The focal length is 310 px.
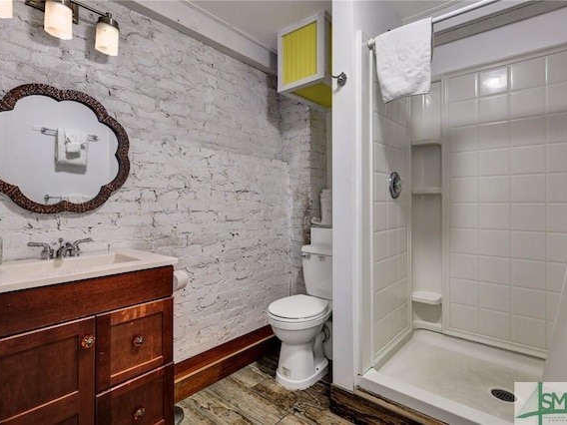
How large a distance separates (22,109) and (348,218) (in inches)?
66.2

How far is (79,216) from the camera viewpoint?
167cm

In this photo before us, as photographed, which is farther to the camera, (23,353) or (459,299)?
(459,299)

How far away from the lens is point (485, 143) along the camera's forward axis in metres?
2.15

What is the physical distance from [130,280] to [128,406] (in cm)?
56

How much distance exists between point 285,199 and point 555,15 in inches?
88.1

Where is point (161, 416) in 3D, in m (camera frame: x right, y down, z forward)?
(-0.59, 0.99, 1.51)

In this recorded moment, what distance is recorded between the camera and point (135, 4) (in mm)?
1819

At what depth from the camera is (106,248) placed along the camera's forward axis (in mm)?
1748

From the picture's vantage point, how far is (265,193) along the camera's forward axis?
264cm

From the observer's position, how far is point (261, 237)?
8.57 ft

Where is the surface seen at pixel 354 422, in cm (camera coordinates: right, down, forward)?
(39, 113, 164)

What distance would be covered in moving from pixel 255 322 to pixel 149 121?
1.71 m

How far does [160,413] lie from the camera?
1.51m

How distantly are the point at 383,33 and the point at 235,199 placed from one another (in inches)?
58.7

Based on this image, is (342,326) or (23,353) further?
(342,326)

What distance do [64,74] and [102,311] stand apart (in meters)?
1.22

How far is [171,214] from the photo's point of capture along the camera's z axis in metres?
2.03

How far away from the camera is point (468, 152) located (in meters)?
2.21

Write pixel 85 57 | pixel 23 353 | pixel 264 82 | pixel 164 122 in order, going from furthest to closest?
pixel 264 82 → pixel 164 122 → pixel 85 57 → pixel 23 353

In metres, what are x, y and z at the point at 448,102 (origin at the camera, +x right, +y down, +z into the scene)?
(1.27, -0.84, 2.29)

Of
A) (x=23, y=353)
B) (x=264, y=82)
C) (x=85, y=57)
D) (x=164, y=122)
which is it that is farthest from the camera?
(x=264, y=82)

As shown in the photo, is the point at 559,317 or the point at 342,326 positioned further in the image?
the point at 342,326
